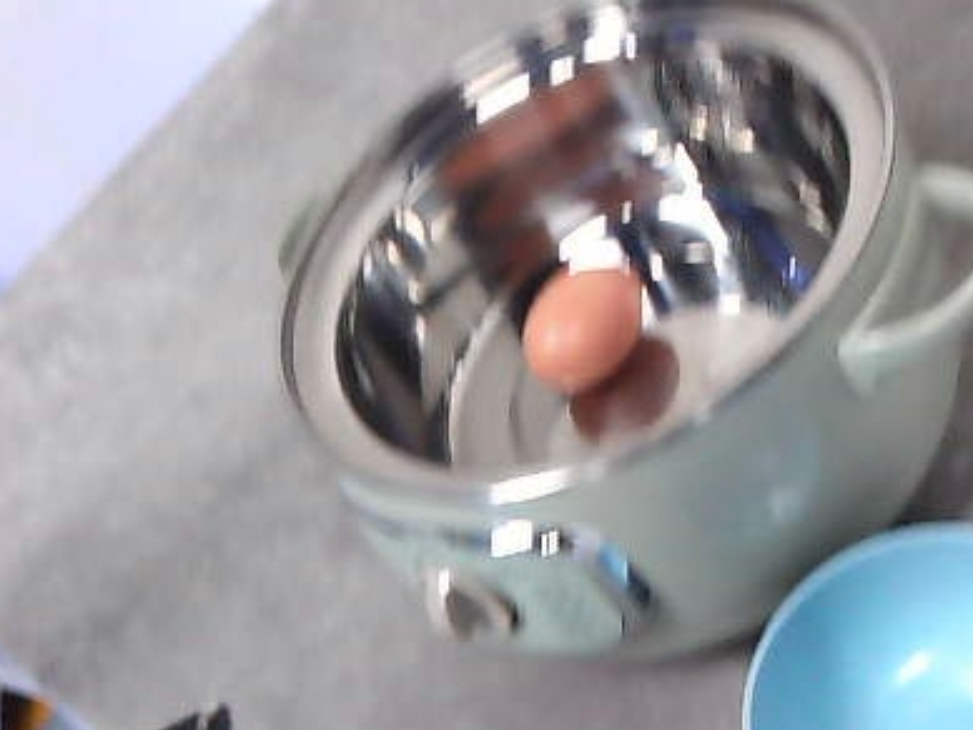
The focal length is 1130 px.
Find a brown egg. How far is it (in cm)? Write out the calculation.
Pixel: (583, 322)
Edges: (581, 272), (581, 390)
Size in the image = 390 - 272 = 118 px
True size ≈ 4.8 cm
Depth = focal length × true size / size in the image = 1130 × 4.8 / 118 = 46.0 cm
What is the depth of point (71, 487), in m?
0.663
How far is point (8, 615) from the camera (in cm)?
62.2
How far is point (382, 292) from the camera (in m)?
0.467
